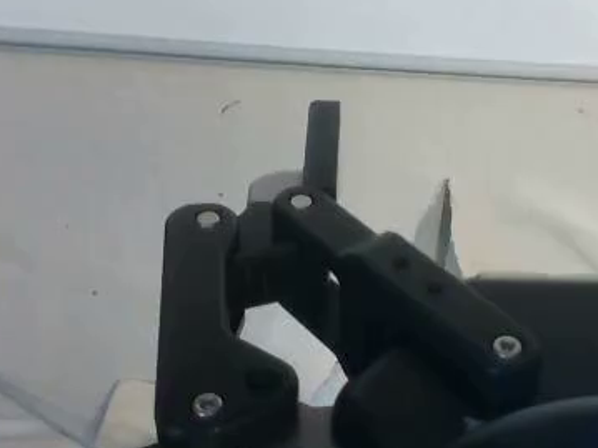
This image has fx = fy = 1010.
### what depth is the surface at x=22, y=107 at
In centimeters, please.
65.7 cm.

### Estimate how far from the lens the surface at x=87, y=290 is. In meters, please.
0.785 m.

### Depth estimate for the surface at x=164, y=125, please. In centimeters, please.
66.1 cm.

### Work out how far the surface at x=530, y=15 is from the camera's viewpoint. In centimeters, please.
58.1 cm.

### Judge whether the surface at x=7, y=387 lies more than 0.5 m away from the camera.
Yes.

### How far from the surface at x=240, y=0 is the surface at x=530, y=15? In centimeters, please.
16.6 cm.

